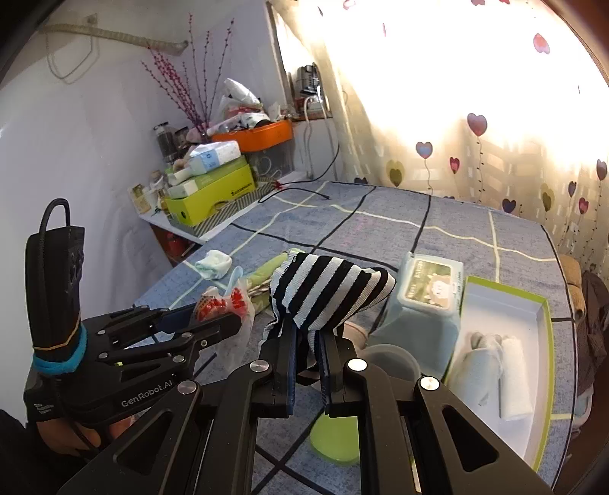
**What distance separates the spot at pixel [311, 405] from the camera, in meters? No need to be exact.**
Its depth is about 0.22 meters.

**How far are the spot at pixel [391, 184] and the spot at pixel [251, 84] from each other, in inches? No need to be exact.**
Approximately 26 inches.

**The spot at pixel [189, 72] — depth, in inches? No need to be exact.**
It's 28 inches away.

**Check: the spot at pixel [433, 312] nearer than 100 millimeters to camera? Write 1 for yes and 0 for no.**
0

